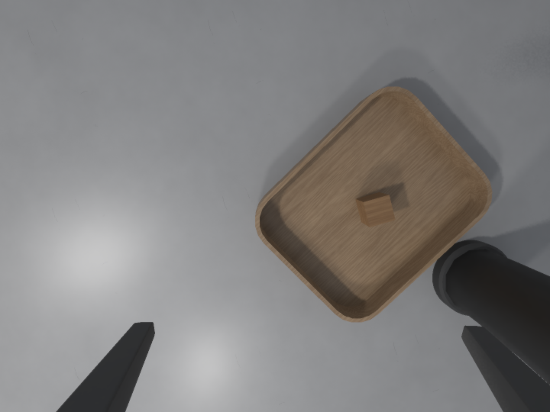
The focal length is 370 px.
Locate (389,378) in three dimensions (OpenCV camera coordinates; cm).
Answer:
(14.6, 21.9, 47.2)

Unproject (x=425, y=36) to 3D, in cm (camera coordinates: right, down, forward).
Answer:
(17.1, -19.3, 42.4)

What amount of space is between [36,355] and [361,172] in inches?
17.70

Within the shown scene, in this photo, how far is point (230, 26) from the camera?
0.415 metres

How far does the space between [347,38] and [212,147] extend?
7.76 inches

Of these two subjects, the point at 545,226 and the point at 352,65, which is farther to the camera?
the point at 545,226

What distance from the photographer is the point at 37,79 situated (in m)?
0.415

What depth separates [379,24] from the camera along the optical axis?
16.55 inches

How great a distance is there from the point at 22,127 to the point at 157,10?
0.201 metres

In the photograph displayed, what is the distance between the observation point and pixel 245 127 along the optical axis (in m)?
0.429

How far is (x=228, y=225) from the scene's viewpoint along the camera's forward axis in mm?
441

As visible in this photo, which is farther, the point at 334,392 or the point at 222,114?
the point at 334,392

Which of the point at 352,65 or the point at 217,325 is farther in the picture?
the point at 217,325

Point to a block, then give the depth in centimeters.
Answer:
(375,209), 40.6 centimeters

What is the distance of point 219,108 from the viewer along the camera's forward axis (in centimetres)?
42.5

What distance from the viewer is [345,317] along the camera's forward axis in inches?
16.52

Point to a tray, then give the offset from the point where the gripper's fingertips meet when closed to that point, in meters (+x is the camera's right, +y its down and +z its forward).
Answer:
(363, 167), offset (0.094, -0.081, 0.327)

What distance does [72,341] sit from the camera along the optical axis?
45.2cm

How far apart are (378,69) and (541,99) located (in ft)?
0.645
